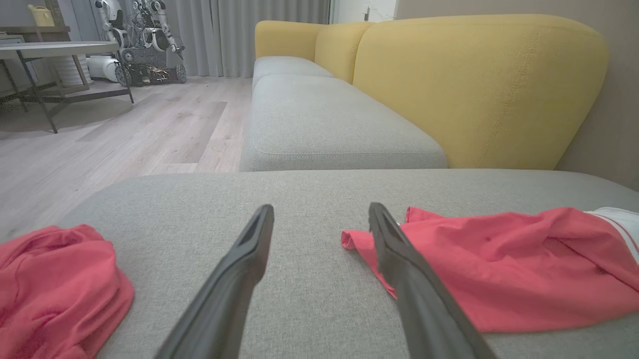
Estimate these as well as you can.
Between the spot at (232, 140) and the spot at (367, 313), the object deeper in the scene is the spot at (232, 140).
Relative to the spot at (562, 324), the spot at (451, 56) is further back by 0.511 meters.
The straight-line distance between the spot at (562, 324) and the spot at (67, 194) is 1.404 meters.
The spot at (166, 134) lies at roughly 1.477 meters from the camera.
The depth of the spot at (67, 194) is 0.914 meters.
From the viewpoint of this photo, the spot at (93, 331) is 0.171 meters away.
